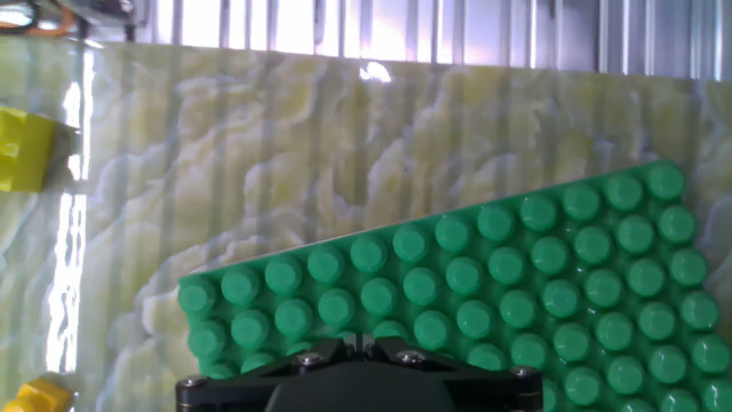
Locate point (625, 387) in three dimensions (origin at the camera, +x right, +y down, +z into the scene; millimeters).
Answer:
(179, 130, 363)

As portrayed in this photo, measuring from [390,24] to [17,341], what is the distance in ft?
1.282

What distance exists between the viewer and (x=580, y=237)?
378mm

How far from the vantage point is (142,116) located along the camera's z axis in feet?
1.360

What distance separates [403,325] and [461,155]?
0.511ft

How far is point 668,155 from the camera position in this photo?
1.507ft

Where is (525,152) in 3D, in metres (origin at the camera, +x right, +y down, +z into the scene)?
(0.135, -0.042, 0.446)

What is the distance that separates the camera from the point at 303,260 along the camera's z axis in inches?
14.47

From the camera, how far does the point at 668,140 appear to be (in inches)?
18.10

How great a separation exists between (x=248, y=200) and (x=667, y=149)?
0.367 metres

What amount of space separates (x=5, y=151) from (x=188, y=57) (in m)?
0.150

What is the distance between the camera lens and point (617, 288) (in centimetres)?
37.1

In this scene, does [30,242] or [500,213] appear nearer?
[500,213]

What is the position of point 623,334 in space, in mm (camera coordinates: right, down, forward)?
(180, 94, 368)

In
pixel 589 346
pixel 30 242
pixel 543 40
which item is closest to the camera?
pixel 589 346

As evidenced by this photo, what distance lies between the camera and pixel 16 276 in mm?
402

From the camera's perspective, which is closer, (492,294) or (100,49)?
(492,294)

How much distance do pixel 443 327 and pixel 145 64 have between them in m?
0.309

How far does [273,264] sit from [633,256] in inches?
10.29

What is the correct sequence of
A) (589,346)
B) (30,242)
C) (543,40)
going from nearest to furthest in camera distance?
(589,346) < (30,242) < (543,40)

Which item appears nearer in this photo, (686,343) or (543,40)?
(686,343)

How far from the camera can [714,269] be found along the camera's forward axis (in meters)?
0.459

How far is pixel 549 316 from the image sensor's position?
0.379m
